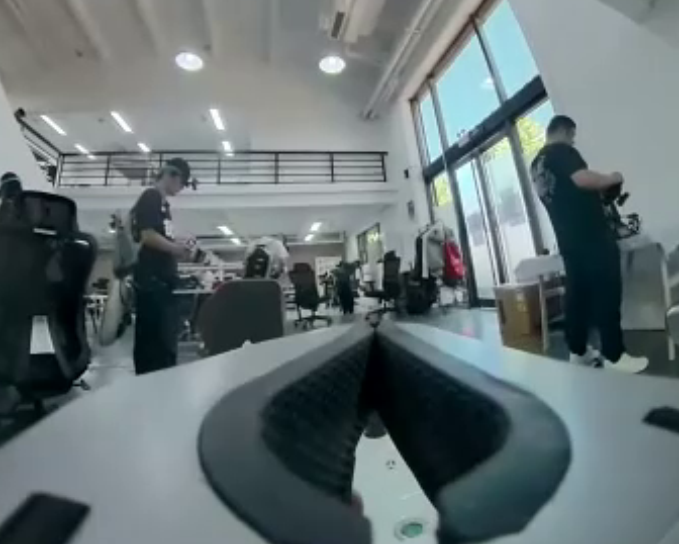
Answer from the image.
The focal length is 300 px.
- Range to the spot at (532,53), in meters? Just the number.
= 2.286
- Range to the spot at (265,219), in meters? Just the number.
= 6.723
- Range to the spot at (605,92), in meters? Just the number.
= 1.706
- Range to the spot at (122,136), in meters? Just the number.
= 5.740
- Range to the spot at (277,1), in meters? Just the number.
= 4.045
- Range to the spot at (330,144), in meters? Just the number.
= 6.308
